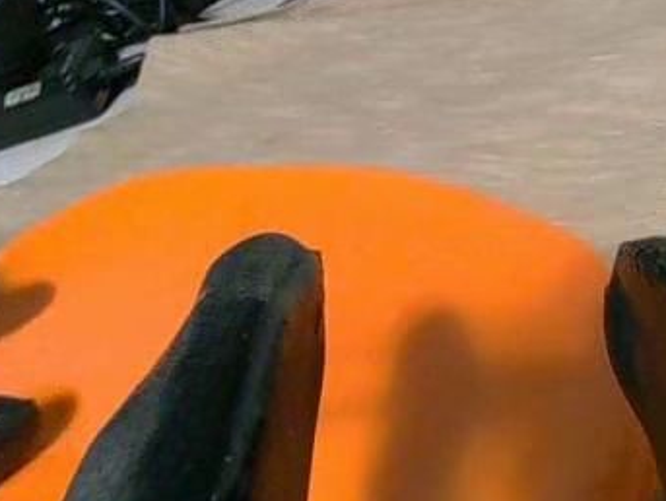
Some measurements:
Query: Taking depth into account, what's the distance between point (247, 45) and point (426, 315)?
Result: about 294 mm
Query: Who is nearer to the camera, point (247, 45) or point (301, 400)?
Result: point (301, 400)
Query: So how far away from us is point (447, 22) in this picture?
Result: about 344 mm
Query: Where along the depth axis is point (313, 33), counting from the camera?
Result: about 412 mm
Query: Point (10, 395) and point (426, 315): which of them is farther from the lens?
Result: point (10, 395)
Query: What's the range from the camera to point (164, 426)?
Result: about 65 mm
